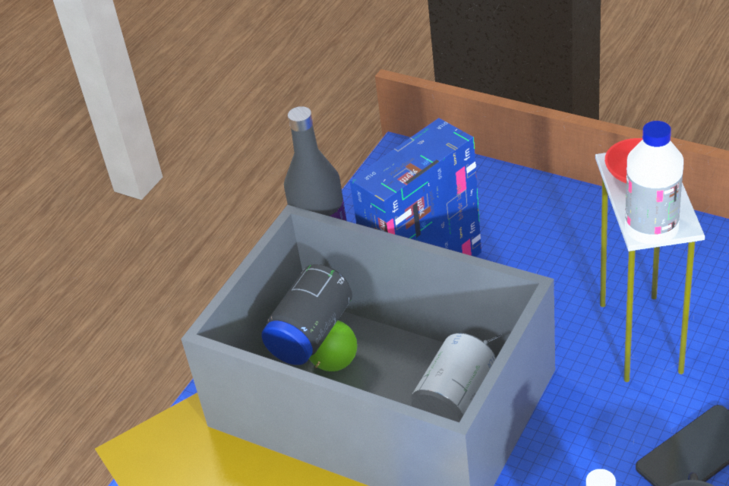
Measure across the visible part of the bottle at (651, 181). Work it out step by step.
Real span ≈ 6.0 cm
Opposite edges: (626, 180), (681, 184)
Span in pixels = √((681 − 626)² + (184 − 180)²) = 55 px
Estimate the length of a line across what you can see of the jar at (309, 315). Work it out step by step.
Real span ≈ 7.1 cm
Opposite edges: (284, 298), (329, 330)
Span in pixels = √((329 − 284)² + (330 − 298)²) = 55 px
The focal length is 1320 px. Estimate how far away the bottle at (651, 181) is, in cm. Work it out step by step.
Distance from the camera = focal length × real span ÷ span in pixels = 1320 × 6.0 ÷ 55 = 144.0 cm
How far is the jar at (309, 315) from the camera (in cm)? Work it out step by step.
Distance from the camera = focal length × real span ÷ span in pixels = 1320 × 7.1 ÷ 55 = 170.4 cm
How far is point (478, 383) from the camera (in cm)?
165.6
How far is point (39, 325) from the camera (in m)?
3.10
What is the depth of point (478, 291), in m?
1.67
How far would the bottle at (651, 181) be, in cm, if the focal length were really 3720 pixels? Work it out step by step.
Distance from the camera = focal length × real span ÷ span in pixels = 3720 × 6.0 ÷ 55 = 405.8 cm
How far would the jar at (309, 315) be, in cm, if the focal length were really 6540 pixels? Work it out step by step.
Distance from the camera = focal length × real span ÷ span in pixels = 6540 × 7.1 ÷ 55 = 844.3 cm
